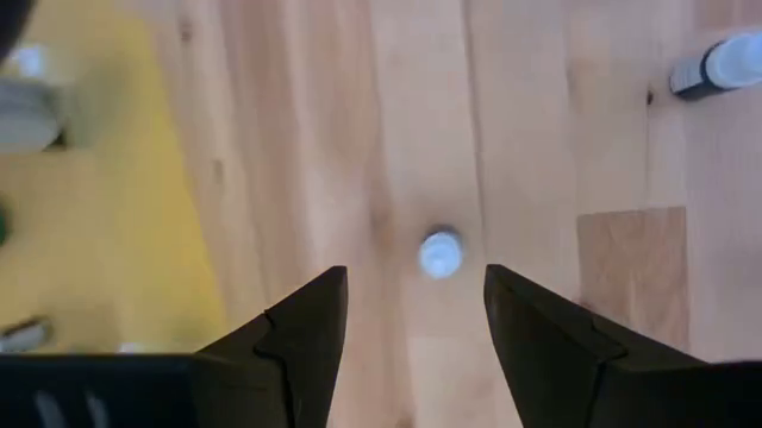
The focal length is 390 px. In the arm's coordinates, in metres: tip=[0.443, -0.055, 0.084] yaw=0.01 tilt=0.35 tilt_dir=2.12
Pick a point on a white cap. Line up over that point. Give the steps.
White cap: at (441, 255)
Going straight down, the gripper lands at: (431, 257)
Error right in the image ≈ 0.003 m
Error up in the image ≈ 0.001 m
Image right, in the arm's axes = (cos(yaw), sin(yaw)) = (cos(0.01), sin(0.01)) = (1.000, 0.010)
Image up, in the arm's axes = (-sin(yaw), cos(yaw)) = (-0.010, 1.000)
Move = error right × image right + error up × image up = 0.003 × (1.000, 0.010) + 0.001 × (-0.010, 1.000) = (0.003, 0.001) m
Goal = tip + move = (0.443, -0.055) + (0.003, 0.001) = (0.446, -0.054) m
Distance to move = √(0.003² + 0.001²) = 0.003 m
Lined up before moving (within 0.02 m)? 0.003 < 0.02, so yes
